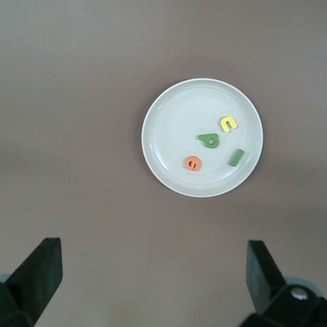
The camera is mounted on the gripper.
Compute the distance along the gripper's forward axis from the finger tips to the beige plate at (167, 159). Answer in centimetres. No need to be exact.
38 centimetres or so.
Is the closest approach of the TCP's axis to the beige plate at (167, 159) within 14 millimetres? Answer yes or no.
No
